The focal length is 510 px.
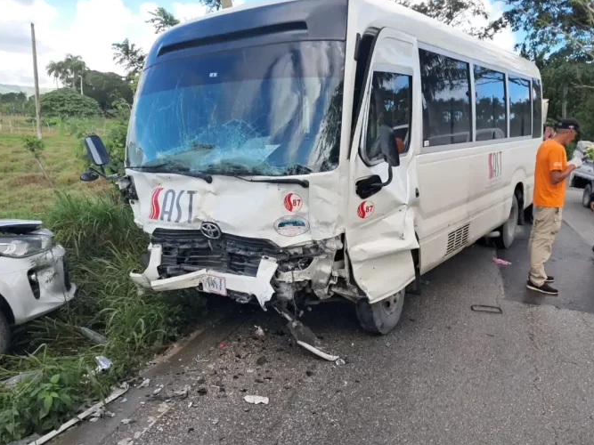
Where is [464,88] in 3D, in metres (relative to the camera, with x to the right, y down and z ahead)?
(1.81, -1.45, 5.62)

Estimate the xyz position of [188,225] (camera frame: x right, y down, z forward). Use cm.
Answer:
(-85, 2, 401)

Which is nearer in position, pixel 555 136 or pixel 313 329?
pixel 313 329

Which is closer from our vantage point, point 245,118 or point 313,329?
point 245,118

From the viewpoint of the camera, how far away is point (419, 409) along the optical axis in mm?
3428

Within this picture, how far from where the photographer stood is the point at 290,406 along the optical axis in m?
3.49

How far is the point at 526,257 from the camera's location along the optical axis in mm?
7397

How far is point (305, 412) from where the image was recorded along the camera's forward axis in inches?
134

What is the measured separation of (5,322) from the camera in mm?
4165

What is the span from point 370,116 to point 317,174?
2.29 ft

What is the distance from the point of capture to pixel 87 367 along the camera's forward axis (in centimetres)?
368

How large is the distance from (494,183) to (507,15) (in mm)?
22091

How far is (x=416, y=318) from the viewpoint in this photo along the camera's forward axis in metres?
5.03

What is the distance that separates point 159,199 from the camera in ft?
13.6

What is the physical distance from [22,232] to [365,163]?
3.38m

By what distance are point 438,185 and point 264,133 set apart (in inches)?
79.5

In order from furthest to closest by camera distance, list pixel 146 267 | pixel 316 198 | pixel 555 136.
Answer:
1. pixel 555 136
2. pixel 146 267
3. pixel 316 198

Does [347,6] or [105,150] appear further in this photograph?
[105,150]

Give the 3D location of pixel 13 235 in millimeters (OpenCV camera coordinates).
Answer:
(-2611, 119, 4694)

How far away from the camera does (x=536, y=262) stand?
18.9 feet

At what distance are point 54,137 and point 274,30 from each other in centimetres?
3048

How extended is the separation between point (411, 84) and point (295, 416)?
9.36ft

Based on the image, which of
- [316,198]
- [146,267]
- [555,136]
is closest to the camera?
[316,198]
